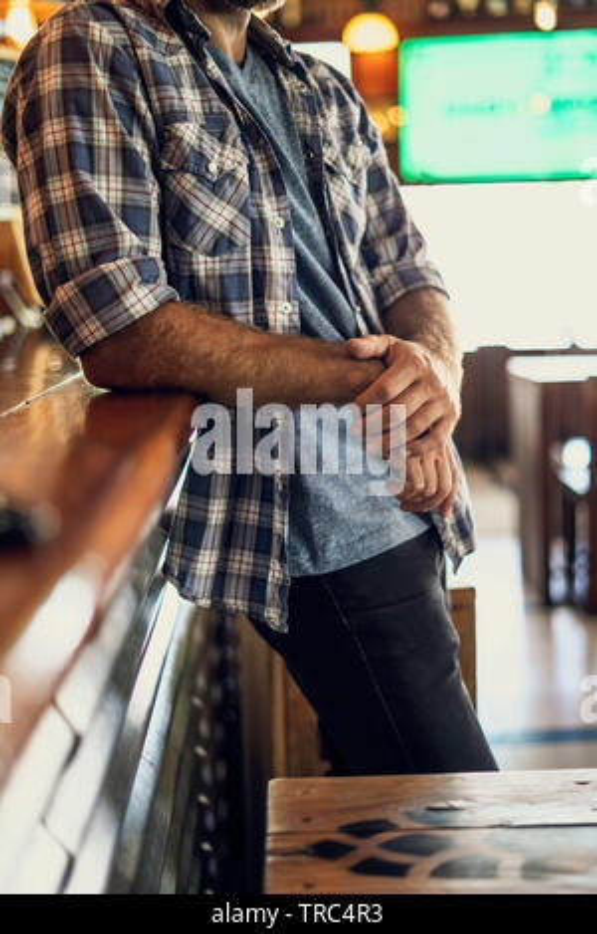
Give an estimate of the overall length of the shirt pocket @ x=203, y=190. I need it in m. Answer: I make the shirt pocket @ x=203, y=190 about 0.13 m.
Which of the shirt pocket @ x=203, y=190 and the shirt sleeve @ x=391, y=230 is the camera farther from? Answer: The shirt sleeve, it's more distant.
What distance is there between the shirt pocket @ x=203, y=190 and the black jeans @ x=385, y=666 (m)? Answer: Best guess: 0.52 m.
